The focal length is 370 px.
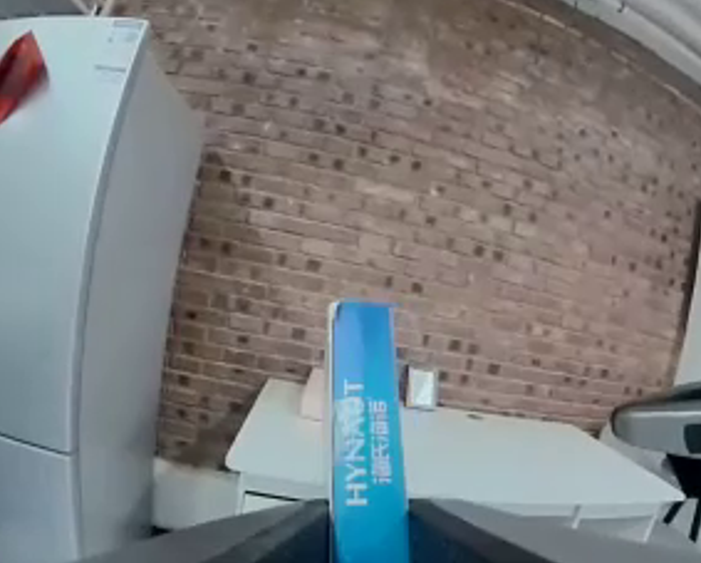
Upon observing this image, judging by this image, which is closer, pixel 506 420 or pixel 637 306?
pixel 506 420

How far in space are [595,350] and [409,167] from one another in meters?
1.075

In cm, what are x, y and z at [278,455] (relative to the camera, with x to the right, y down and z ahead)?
(-14.8, 34.8, 69.6)

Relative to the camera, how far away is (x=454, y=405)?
4.249 ft

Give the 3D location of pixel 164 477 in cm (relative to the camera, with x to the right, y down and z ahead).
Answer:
(-66.8, 68.0, 114.1)

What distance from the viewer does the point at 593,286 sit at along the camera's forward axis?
137.7 cm

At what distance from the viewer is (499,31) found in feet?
4.320

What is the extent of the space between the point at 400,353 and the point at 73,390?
973 mm

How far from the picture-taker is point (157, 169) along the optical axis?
84.3cm

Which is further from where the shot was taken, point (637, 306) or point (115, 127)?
point (637, 306)

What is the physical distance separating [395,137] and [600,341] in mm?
1172

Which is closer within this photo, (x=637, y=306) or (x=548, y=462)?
(x=548, y=462)

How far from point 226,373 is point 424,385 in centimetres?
67.8

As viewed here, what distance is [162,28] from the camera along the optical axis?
1.164 metres

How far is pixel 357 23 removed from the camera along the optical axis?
124.5cm

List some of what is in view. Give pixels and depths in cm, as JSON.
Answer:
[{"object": "box", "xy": [365, 465], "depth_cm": 10.7}]

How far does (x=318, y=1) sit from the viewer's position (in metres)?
1.228

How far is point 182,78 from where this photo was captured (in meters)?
1.176
